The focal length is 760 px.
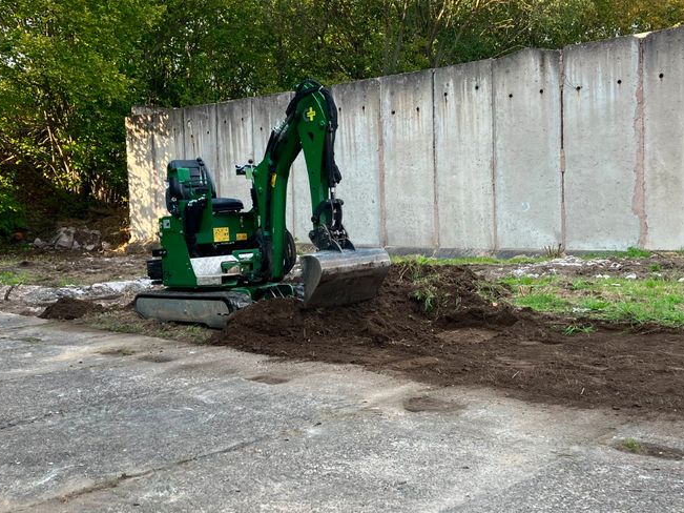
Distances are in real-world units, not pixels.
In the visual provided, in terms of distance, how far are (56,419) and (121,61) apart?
15.8 meters

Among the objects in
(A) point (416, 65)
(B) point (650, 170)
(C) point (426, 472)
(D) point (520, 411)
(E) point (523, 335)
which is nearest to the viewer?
(C) point (426, 472)

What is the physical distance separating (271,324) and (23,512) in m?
4.14

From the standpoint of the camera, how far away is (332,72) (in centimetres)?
2665

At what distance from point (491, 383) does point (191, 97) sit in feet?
62.9

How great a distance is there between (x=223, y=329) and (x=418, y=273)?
2.50 m

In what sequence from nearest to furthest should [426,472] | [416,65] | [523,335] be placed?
[426,472] → [523,335] → [416,65]

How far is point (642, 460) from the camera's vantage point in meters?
3.92

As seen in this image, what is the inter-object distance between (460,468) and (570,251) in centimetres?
1047

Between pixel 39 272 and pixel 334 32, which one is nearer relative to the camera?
pixel 39 272

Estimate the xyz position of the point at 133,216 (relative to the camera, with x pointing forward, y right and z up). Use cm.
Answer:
(2162, -585, 114)

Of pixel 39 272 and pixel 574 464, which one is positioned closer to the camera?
pixel 574 464

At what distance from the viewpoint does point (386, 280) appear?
888cm

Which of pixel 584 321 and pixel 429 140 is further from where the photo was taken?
pixel 429 140

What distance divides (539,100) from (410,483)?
1155 cm

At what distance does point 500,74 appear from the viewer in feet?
48.0

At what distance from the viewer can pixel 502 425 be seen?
467 cm

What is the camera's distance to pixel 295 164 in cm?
1813

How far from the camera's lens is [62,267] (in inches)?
643

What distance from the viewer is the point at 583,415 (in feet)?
15.7

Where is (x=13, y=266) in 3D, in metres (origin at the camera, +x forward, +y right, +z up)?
(16.53, -7.04, -0.22)

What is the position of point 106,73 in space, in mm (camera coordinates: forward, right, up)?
(17983, -5493, 4286)

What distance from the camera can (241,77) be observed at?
79.7 feet
